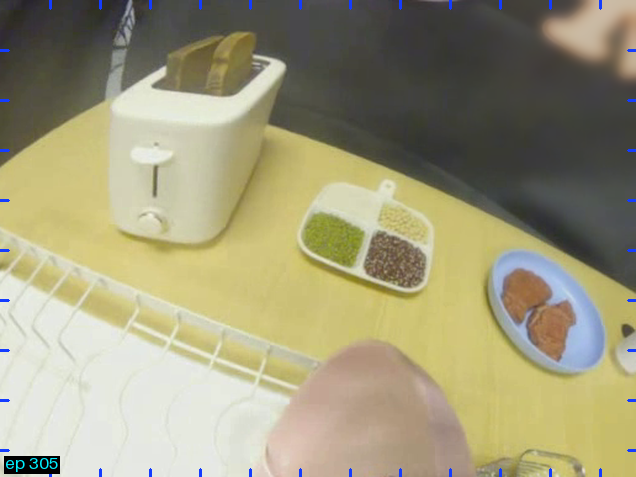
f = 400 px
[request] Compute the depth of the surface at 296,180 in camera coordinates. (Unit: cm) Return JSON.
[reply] {"value_cm": 54.6}
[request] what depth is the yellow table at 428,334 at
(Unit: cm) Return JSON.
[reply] {"value_cm": 39.7}
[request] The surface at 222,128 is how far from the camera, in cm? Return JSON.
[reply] {"value_cm": 32.1}
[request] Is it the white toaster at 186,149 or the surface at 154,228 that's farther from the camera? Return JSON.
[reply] {"value": "surface at 154,228"}
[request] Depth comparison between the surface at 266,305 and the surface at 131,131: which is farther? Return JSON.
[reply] {"value": "surface at 266,305"}
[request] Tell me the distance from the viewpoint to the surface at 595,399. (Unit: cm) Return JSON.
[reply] {"value_cm": 37.1}
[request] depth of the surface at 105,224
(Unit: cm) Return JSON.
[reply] {"value_cm": 41.6}
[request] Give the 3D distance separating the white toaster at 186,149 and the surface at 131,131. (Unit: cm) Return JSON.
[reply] {"value_cm": 5.9}
